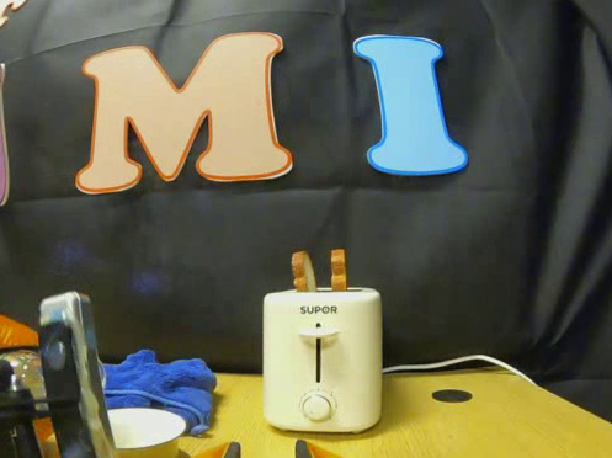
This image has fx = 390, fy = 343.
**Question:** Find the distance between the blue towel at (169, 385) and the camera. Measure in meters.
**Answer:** approximately 0.430 meters

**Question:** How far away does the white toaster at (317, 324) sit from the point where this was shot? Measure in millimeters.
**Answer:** approximately 384 millimeters

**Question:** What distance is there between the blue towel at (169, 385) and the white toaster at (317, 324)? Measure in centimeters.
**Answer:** approximately 19.4 centimeters

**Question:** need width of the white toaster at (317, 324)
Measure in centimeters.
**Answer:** approximately 12.5 centimeters

